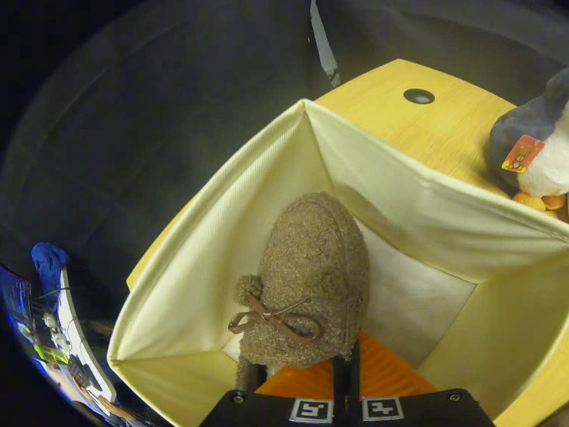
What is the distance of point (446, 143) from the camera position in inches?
11.40

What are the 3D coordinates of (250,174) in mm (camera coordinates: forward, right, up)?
(150, -22, 28)

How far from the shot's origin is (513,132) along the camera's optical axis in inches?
5.58

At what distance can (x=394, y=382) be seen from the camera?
6.7 centimetres

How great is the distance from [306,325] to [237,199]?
0.09 m

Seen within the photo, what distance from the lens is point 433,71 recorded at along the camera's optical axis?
0.38 metres

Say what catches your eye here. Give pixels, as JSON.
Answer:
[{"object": "brown fuzzy bow-tied shoe", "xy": [310, 278]}, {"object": "cream fabric box", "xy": [450, 219]}]

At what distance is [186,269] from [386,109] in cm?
40.5

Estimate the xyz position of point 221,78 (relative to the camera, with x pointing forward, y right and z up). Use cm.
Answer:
(56.6, -20.5, 43.1)

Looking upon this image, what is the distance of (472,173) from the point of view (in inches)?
9.95

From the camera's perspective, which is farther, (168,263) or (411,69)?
(411,69)

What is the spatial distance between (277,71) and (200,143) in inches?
13.14

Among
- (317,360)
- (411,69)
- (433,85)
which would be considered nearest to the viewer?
(317,360)

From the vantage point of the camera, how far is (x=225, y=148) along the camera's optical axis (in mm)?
759

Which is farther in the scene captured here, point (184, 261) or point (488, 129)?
point (488, 129)

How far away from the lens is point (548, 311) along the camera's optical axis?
0.05 meters

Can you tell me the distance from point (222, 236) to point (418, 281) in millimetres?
192

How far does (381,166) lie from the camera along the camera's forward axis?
130 mm
